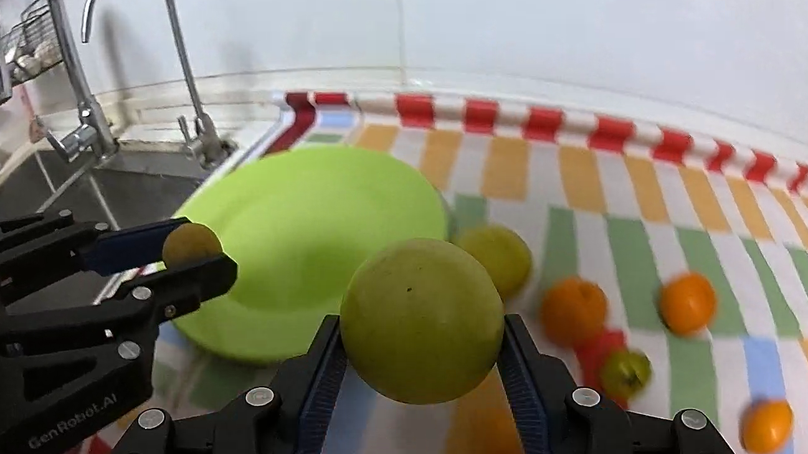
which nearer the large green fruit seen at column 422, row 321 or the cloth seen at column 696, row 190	The large green fruit.
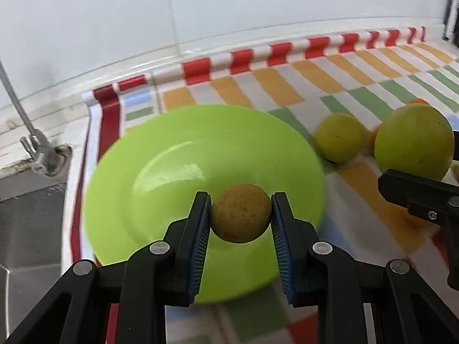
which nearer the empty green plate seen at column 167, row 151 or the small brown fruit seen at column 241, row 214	The small brown fruit.
